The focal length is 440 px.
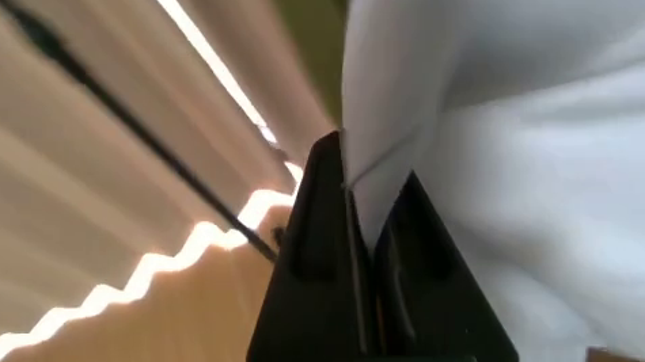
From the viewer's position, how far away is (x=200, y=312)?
3.988 ft

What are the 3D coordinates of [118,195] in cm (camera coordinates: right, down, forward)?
(-49.0, 3.4, 106.3)

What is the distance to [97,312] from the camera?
4.422ft

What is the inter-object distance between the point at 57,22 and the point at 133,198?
0.477 metres

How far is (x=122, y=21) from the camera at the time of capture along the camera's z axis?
787 millimetres

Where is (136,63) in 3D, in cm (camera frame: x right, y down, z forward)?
(-37.0, -23.6, 86.8)

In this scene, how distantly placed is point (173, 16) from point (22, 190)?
542 millimetres

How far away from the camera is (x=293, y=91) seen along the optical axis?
1.027 meters

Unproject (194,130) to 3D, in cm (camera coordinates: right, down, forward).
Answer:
(-30.2, -12.1, 104.1)

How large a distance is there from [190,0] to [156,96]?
0.250 meters

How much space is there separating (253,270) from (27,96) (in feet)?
2.211

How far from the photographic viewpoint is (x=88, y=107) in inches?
33.36

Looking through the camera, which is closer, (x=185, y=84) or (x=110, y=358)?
(x=185, y=84)

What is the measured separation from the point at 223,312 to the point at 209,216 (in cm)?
25.9

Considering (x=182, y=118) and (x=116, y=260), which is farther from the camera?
(x=116, y=260)

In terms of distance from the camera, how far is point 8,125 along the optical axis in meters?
0.813

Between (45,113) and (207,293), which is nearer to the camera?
(45,113)

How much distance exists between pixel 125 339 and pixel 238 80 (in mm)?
839

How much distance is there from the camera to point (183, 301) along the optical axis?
4.111 ft

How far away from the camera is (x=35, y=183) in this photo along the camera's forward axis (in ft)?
3.149

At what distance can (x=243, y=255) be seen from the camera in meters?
1.251
